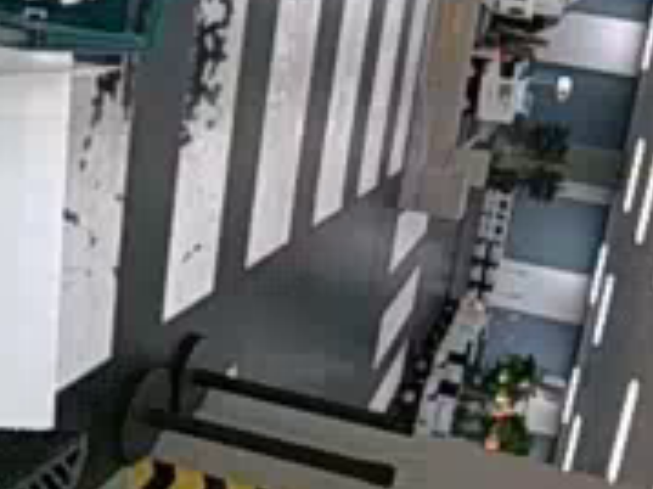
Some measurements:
* **point [392, 242] depth value (m):** 6.89
* **sensor-to-point [5, 257] distance (m):** 0.67
* **point [341, 249] distance from lens (m):** 5.05
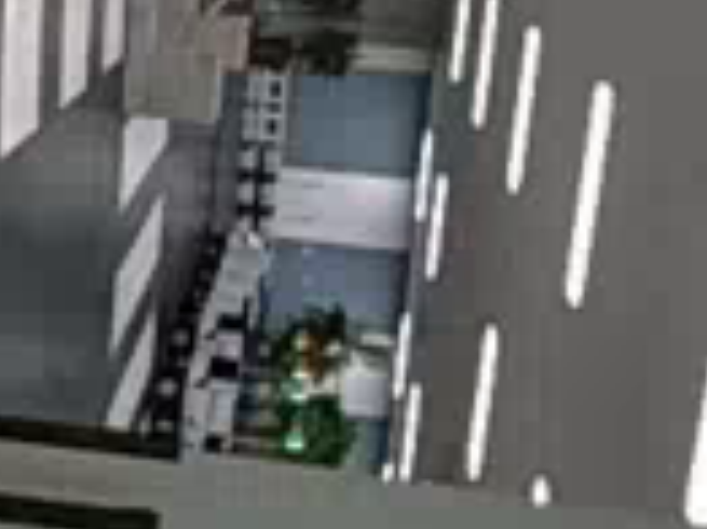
* **point [698, 510] depth value (m):** 4.67
* **sensor-to-point [170, 526] distance (m):** 2.97
* **point [385, 186] distance from lens (m):** 14.87
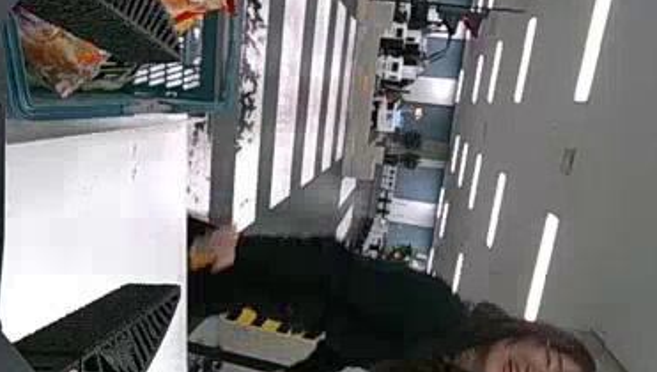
* **point [617, 107] depth value (m):** 3.04
* **sensor-to-point [654, 156] distance (m):** 2.50
* **point [542, 170] distance from lens (m):** 4.48
